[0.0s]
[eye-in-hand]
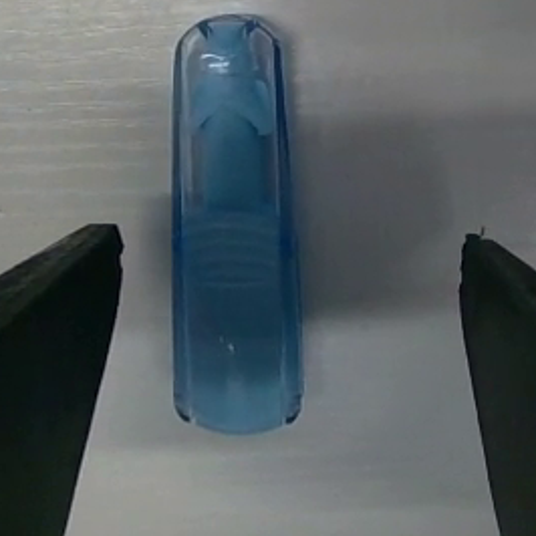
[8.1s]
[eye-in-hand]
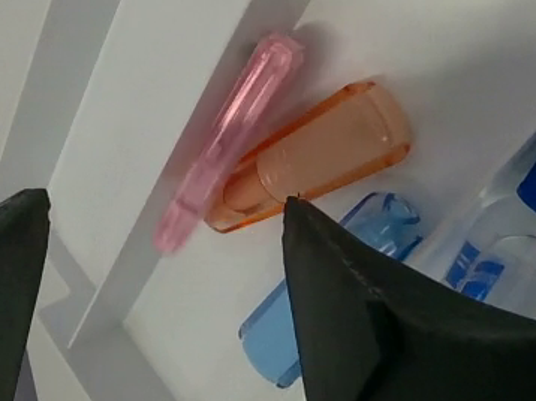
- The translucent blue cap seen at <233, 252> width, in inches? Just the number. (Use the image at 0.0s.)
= 0.9
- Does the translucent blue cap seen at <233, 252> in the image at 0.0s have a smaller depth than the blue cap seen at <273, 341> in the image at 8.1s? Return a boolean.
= true
